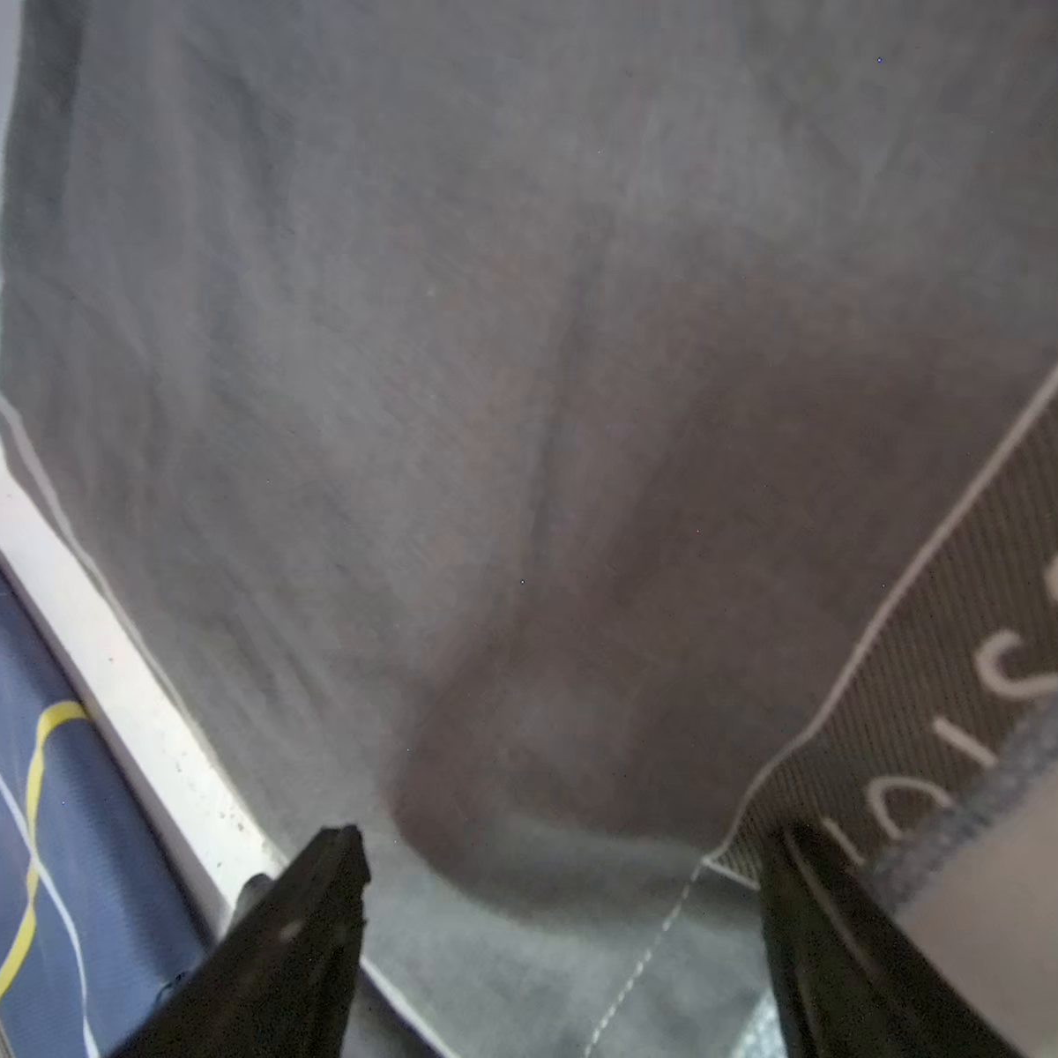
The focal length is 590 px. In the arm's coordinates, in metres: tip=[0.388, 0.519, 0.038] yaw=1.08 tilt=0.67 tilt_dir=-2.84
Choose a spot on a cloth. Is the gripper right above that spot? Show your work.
Cloth: at (37, 839)
Going straight down, the gripper lands at: (629, 817)
Gap right in the picture ≈ -0.267 m
Gap up in the picture ≈ -0.073 m
Picture right, in the arm's axes = (cos(yaw), sin(yaw)) = (cos(1.08), sin(1.08)) = (0.471, 0.882)
Picture up, in the arm's axes = (-sin(yaw), cos(yaw)) = (-0.882, 0.471)
Move = gap right × picture right + gap up × picture up = -0.267 × (0.471, 0.882) + (-0.073) × (-0.882, 0.471) = (-0.061, -0.270) m
Goal = tip + move = (0.388, 0.519) + (-0.061, -0.270) = (0.327, 0.249) m
Length of the move = √((-0.061)² + (-0.270)²) = 0.277 m
Lined up (within 0.02 m)? 0.277 ≥ 0.02, so no
